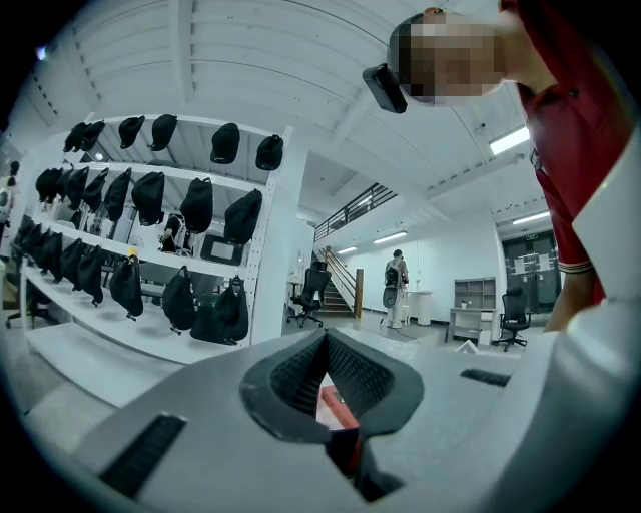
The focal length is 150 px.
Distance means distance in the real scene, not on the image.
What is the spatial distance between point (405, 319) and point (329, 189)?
3.67m

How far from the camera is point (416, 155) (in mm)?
1768

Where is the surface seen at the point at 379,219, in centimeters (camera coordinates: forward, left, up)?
(382.2, -153.7, 96.1)

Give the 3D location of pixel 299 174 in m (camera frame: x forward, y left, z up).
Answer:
(1.370, 0.208, 0.796)

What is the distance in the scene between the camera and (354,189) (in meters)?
3.69

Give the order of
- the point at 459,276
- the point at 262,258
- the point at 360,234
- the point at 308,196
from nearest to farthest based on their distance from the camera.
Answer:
the point at 262,258 < the point at 459,276 < the point at 308,196 < the point at 360,234

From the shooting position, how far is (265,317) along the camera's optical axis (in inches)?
40.92

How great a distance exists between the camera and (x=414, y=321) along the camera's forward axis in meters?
3.23

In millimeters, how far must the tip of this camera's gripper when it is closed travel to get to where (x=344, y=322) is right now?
3207

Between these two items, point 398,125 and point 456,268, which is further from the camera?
point 456,268

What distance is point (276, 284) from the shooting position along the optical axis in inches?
43.92

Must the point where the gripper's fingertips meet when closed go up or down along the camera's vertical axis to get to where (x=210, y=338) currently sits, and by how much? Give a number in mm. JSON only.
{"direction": "down", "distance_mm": 392}

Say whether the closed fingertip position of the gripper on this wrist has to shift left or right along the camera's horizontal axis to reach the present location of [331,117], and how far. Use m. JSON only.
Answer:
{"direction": "right", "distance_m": 0.111}

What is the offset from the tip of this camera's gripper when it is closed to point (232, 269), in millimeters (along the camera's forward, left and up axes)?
(498, 396, -4)

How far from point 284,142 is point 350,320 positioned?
130.98 inches

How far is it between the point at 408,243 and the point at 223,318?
4.53 metres

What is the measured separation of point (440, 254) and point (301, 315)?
11.233ft

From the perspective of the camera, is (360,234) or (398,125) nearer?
(398,125)

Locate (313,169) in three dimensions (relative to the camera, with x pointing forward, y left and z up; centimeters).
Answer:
(313.9, 16.4, 194.5)

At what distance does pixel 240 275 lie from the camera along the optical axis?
2.031 feet

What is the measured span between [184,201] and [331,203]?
170.55 inches

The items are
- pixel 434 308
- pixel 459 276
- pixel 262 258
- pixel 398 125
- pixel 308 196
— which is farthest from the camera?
pixel 308 196

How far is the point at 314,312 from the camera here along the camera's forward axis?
10.744ft

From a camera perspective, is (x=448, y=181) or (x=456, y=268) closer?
(x=448, y=181)

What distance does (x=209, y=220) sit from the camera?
58.4cm

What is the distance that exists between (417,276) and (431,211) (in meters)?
1.67

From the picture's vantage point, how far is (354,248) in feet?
18.87
